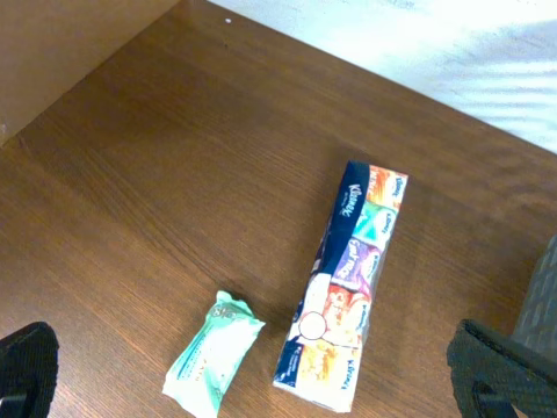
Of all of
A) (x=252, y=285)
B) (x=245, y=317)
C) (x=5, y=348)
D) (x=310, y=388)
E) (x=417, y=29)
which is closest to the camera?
(x=5, y=348)

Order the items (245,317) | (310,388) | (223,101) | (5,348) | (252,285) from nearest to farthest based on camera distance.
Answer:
(5,348), (310,388), (245,317), (252,285), (223,101)

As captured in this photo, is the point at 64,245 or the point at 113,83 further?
the point at 113,83

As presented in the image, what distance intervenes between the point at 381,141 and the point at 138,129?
1.171 ft

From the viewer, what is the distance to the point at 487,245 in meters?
0.471

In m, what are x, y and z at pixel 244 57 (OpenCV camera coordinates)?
(-0.057, -0.253, 0.628)

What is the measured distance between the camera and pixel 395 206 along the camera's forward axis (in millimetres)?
431

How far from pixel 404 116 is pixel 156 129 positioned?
37.1 cm

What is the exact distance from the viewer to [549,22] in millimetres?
426

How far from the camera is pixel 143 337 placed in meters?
0.416

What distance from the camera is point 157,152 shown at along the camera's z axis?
53.6 cm

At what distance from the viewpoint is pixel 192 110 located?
57.2 cm

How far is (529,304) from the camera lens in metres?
0.405

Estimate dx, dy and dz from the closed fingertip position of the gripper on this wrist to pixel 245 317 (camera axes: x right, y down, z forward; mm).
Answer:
(-30, 77, 291)

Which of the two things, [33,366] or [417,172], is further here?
[417,172]

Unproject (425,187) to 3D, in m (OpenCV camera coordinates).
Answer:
(0.196, -0.029, 0.510)

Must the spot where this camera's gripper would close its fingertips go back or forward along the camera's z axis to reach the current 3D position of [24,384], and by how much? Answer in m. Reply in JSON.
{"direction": "back", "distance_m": 0.024}

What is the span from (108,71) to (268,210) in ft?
1.227

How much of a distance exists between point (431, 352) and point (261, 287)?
7.83 inches

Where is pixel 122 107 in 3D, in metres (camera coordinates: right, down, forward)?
(-0.242, -0.157, 0.576)

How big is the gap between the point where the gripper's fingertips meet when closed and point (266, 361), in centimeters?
33.7

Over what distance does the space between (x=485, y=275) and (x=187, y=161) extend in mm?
409

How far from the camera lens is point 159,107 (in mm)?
576

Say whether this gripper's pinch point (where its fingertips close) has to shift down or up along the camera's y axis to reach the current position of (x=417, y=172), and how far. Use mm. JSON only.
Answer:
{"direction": "up", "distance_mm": 84}

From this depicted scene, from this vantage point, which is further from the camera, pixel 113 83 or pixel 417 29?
pixel 113 83

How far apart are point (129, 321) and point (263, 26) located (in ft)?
1.748

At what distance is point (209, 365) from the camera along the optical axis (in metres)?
0.374
